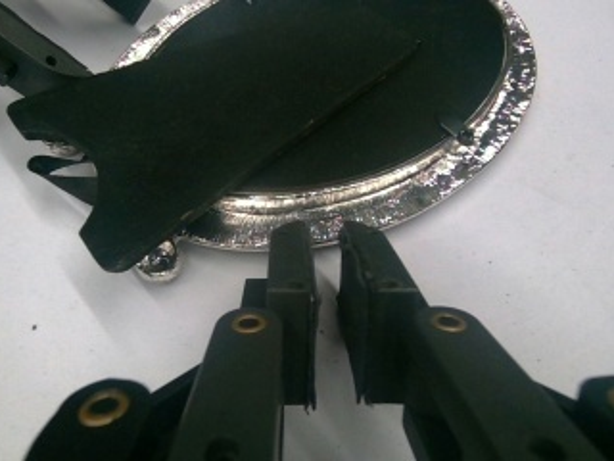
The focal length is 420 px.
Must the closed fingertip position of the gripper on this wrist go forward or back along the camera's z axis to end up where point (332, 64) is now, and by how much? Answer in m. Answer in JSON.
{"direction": "forward", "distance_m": 0.023}

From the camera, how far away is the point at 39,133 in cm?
10.1

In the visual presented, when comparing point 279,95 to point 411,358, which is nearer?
point 411,358

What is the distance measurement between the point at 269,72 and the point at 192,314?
0.077m

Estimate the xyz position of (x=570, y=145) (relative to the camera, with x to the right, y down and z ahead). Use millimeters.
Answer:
(92, -30, 149)

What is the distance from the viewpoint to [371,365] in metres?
0.075

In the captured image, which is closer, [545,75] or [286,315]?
[286,315]

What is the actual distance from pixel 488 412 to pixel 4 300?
11.5 cm

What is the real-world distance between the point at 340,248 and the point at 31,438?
8.2cm

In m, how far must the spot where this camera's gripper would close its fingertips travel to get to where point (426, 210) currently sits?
0.038

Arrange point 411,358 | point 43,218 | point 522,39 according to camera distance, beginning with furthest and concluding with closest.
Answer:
point 522,39, point 43,218, point 411,358

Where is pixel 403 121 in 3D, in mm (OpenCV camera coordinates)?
(28, -31, 122)

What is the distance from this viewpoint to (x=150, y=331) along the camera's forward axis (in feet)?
0.343

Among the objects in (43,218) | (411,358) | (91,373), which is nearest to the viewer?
(411,358)

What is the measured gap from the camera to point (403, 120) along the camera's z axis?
0.122 m

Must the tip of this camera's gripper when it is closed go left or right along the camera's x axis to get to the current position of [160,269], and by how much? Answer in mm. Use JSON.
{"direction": "left", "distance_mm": 42}

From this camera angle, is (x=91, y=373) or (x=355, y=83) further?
(x=355, y=83)

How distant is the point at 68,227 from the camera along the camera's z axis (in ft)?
0.386

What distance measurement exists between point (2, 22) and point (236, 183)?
89mm

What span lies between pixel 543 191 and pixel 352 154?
0.070 meters

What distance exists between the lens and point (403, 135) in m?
0.118

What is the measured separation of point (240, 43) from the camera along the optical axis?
0.142m

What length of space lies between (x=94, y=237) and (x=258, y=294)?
4.6cm

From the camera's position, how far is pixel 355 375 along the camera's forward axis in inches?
3.19

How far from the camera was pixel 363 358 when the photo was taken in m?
0.076

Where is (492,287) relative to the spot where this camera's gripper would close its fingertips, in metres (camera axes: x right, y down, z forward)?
(0.048, 0.009, 0.006)

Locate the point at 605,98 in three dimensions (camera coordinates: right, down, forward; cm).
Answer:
(11.3, -5.0, 16.3)
